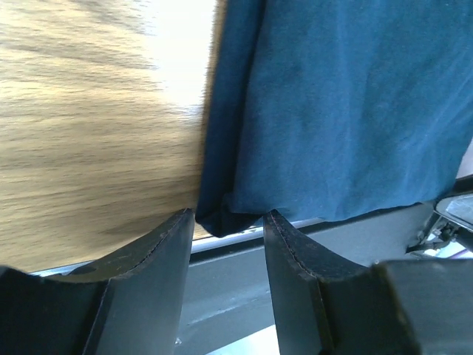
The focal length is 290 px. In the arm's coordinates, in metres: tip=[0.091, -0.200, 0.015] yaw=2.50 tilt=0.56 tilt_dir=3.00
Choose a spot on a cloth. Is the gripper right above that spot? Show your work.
Cloth: at (341, 120)
Spot straight below the gripper: (227, 213)
Error right in the image ≈ 0.063 m
Error up in the image ≈ 0.039 m
Image right, in the arm's axes = (cos(yaw), sin(yaw)) = (cos(2.50), sin(2.50)) = (-0.801, 0.598)
Image up, in the arm's axes = (-sin(yaw), cos(yaw)) = (-0.598, -0.801)
Move = error right × image right + error up × image up = 0.063 × (-0.801, 0.598) + 0.039 × (-0.598, -0.801) = (-0.074, 0.006) m
New position = tip + move = (0.091, -0.200) + (-0.074, 0.006) = (0.017, -0.194) m
Distance to move = √((-0.074)² + 0.006²) = 0.074 m
Lined up (within 0.02 m)? 0.074 ≥ 0.02, so no
